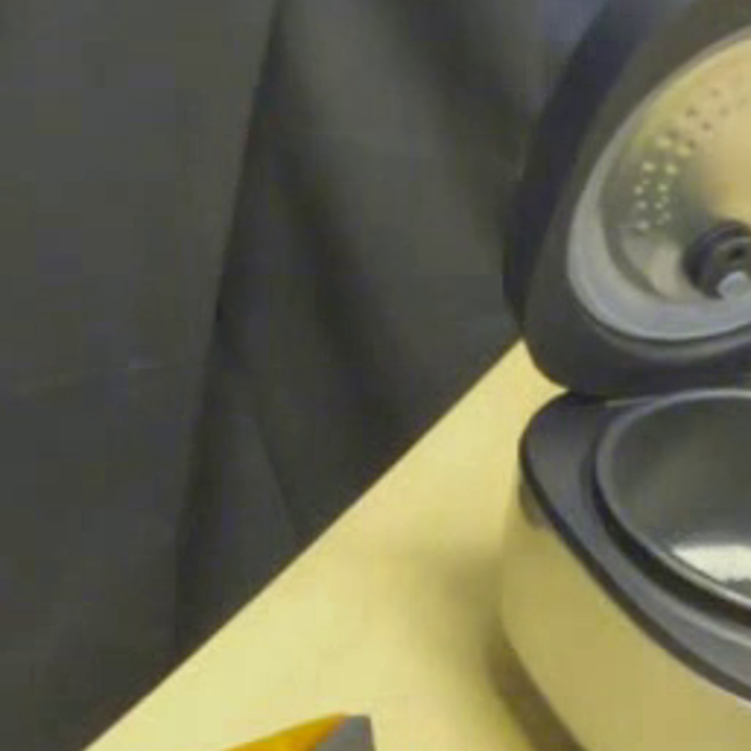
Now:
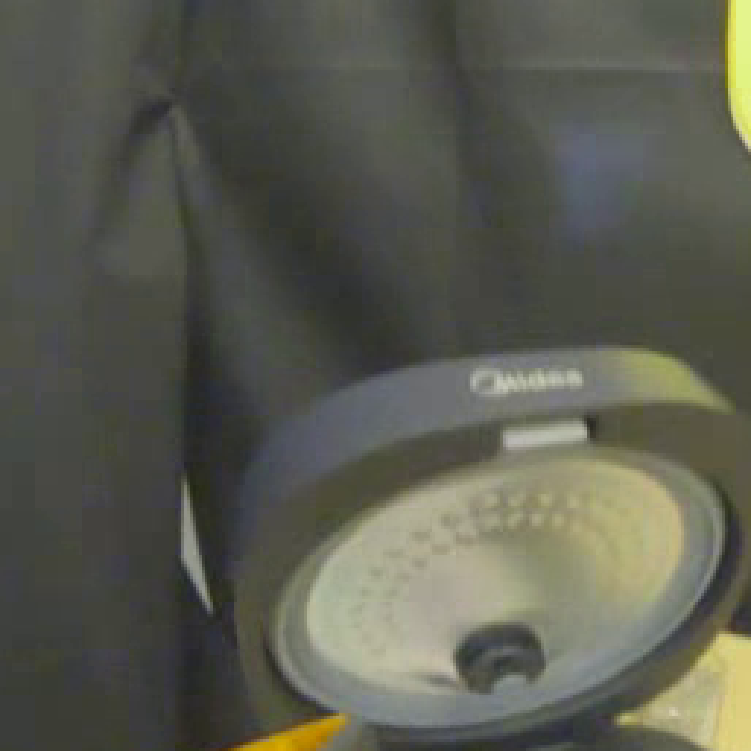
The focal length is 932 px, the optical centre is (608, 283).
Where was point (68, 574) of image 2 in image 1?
[108, 275]
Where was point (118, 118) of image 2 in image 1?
out of view
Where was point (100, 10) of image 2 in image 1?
out of view
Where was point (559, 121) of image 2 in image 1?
out of view
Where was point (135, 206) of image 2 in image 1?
out of view
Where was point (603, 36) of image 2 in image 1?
out of view
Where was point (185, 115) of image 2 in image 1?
out of view
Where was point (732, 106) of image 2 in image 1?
out of view
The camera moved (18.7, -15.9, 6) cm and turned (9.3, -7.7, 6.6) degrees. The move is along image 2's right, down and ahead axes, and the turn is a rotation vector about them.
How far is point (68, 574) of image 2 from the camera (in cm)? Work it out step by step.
Same point in image 1: (108, 275)
Lens distortion: too large to triangulate
Depth by eye ≈ 78.8 cm
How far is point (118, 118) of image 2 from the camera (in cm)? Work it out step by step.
Same point in image 1: out of view, so can't triangulate
Depth by eye ≈ 83.6 cm
